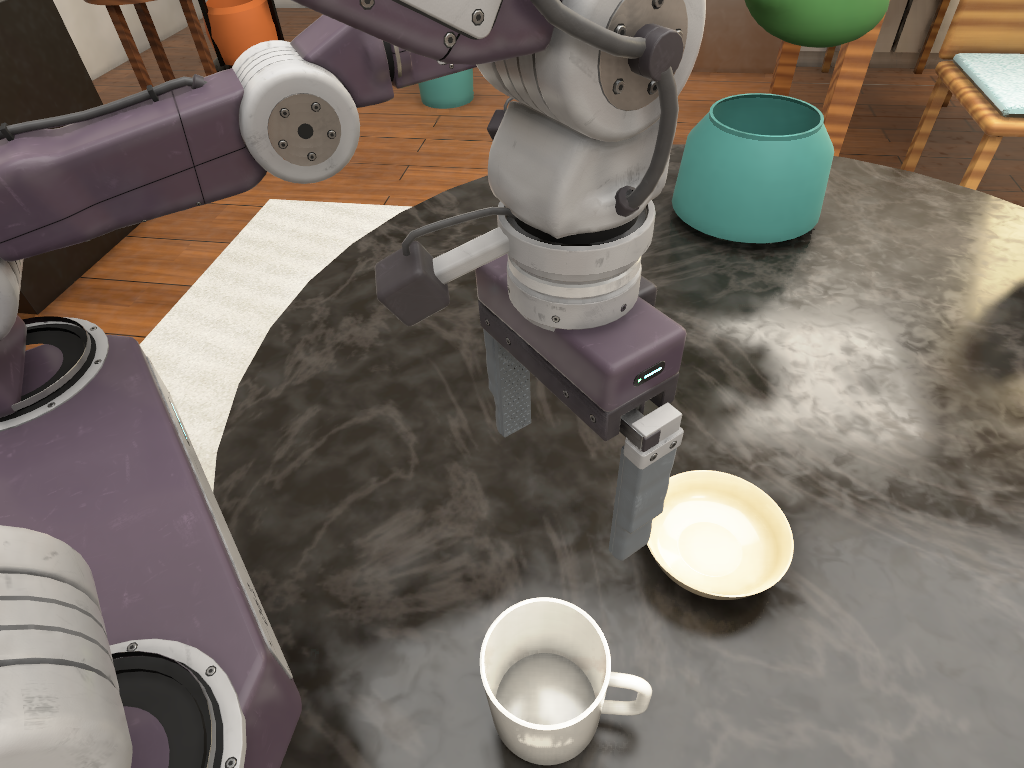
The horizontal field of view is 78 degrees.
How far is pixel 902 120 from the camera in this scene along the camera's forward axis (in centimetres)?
254.2

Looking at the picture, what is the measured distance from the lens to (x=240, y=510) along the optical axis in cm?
74.5

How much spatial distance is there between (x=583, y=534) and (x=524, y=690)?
0.590ft

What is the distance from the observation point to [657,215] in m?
1.179

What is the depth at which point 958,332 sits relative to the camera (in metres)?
0.914

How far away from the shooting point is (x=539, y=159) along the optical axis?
24.3 cm

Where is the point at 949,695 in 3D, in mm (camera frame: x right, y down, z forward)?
(393, 280, 570)

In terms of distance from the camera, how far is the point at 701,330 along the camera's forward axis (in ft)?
3.088

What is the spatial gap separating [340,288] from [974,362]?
0.947m

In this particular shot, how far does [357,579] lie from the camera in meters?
0.675

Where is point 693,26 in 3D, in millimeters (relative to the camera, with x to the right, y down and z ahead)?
(63, -123, 218)

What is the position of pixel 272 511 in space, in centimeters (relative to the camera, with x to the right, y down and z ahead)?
(-28.0, 14.9, 74.2)

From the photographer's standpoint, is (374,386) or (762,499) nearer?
(762,499)

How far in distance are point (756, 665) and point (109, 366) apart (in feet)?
2.099

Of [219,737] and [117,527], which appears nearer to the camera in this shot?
[219,737]

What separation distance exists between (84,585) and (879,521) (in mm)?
730

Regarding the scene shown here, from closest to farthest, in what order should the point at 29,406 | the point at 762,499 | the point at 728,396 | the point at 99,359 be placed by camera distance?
1. the point at 29,406
2. the point at 99,359
3. the point at 762,499
4. the point at 728,396

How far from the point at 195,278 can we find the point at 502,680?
1.771 metres

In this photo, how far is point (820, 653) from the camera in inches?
23.64

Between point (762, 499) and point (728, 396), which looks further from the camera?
point (728, 396)

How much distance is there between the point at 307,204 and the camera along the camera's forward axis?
2221 millimetres

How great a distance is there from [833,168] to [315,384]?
1.095 metres

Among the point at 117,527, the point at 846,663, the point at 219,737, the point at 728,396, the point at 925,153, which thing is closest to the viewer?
the point at 219,737
